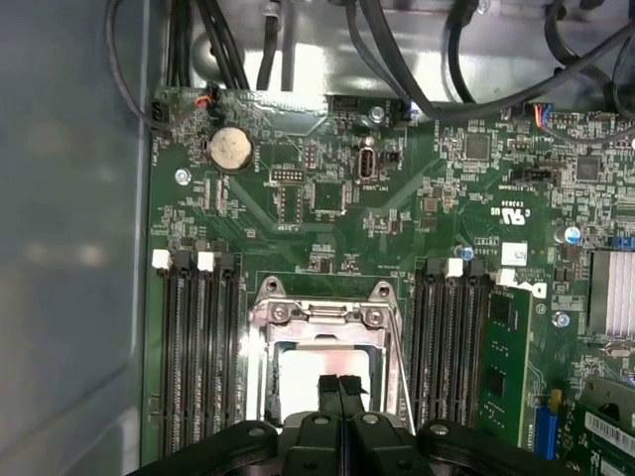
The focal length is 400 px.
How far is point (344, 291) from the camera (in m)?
0.198
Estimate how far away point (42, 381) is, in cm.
12.4
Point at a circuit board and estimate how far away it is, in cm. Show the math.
Location: (351, 193)
Endpoints: (148, 277), (592, 277)
Span in the image = 592 - 148 = 444 px
Real span ≈ 22.6 cm
Distance = focal length * real span / span in the image = 400 * 22.6 / 444 = 20.4 cm
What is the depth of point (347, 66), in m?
0.208
